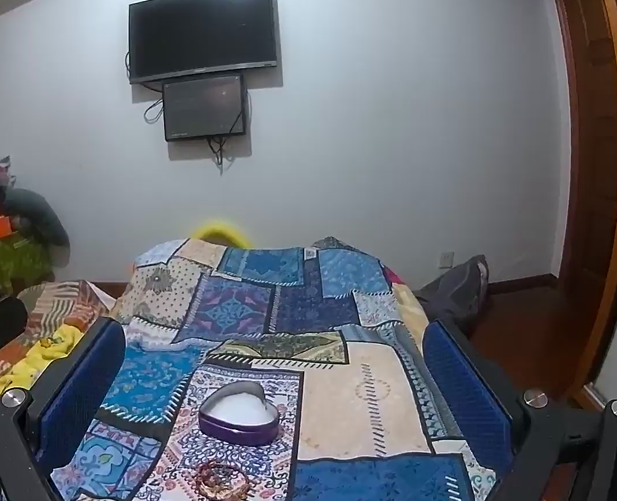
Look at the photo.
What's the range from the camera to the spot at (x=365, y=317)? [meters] ~0.833 m.
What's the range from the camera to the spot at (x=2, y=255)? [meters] ~1.257 m.
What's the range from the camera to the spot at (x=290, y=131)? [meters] ~1.612 m.
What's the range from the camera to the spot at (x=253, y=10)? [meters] ~1.356 m.
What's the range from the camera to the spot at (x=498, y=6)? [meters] ~1.444 m.
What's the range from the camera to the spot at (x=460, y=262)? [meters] ~1.890 m.
